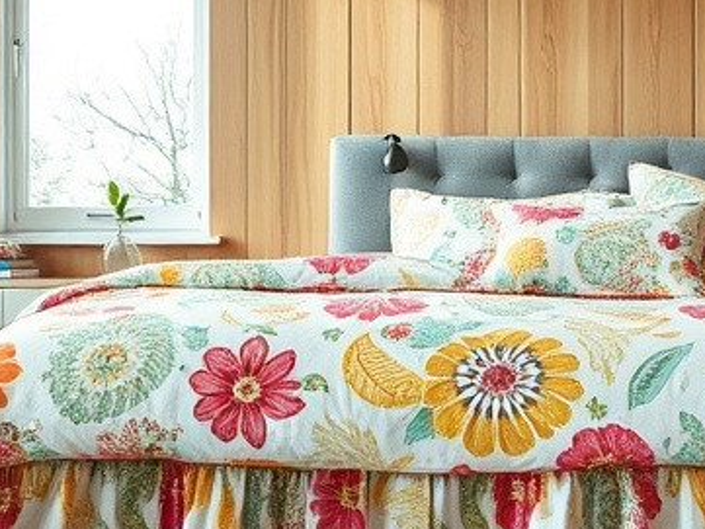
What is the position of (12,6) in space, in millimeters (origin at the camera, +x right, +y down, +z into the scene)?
(-1141, -874, 4228)

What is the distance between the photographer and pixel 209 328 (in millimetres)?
2103

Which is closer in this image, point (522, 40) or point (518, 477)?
point (518, 477)

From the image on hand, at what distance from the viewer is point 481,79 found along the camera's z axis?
13.1 ft

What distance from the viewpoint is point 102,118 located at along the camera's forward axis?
4240 mm

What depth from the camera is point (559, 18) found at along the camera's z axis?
3947 mm

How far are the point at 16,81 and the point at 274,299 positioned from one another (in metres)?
2.19

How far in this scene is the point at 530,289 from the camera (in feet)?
8.85

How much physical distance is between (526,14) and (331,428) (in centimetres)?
236

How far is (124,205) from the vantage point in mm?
3947

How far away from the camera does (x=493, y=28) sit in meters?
3.97

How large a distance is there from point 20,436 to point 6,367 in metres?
0.13

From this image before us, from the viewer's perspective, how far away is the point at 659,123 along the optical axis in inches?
154

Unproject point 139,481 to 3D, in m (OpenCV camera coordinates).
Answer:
(-0.35, 0.36, 2.07)

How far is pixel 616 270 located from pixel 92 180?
7.15 feet

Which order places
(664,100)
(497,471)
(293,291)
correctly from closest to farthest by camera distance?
(497,471) → (293,291) → (664,100)

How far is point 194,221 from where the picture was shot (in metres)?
4.20

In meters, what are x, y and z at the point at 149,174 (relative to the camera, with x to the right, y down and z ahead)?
(-0.69, -0.31, 4.24)

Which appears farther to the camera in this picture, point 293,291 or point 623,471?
point 293,291

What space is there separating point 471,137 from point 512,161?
16 centimetres

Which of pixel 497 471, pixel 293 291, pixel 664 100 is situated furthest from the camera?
pixel 664 100

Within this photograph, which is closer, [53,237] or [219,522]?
[219,522]

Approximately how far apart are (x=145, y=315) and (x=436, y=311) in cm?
52
